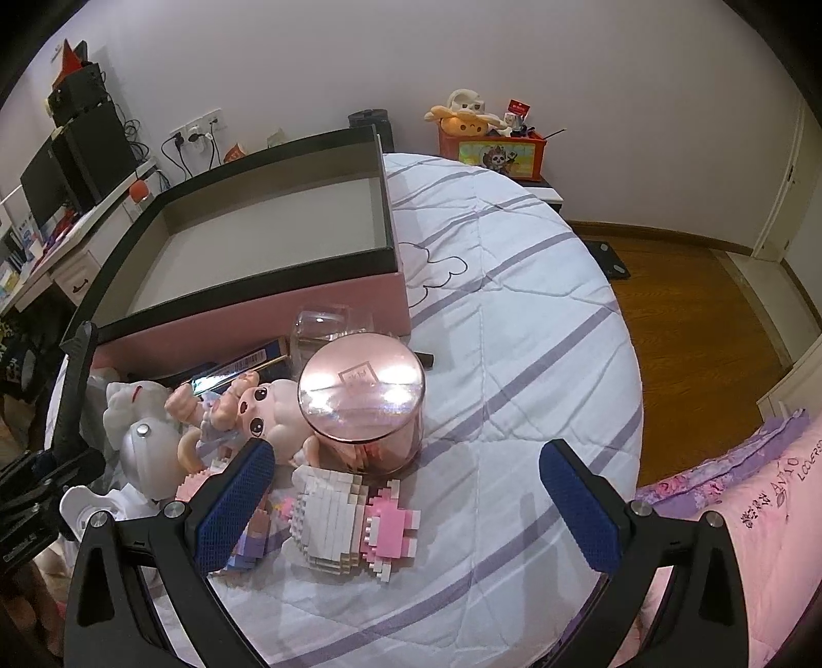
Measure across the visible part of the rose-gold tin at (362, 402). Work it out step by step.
Real span ~ 4.2 cm
Edge pixels: (298, 399), (421, 406)
Apparent span = sqrt((421 - 298)**2 + (406 - 399)**2) = 123 px
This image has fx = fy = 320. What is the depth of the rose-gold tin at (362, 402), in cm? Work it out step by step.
Distance from the camera = focal length * real span / apparent span = 320 * 4.2 / 123 = 10.9 cm
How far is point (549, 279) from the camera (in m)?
0.192
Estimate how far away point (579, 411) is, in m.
0.141
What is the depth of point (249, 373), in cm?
14.3
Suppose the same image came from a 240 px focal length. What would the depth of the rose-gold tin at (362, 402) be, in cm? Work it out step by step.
Distance from the camera = focal length * real span / apparent span = 240 * 4.2 / 123 = 8.2 cm
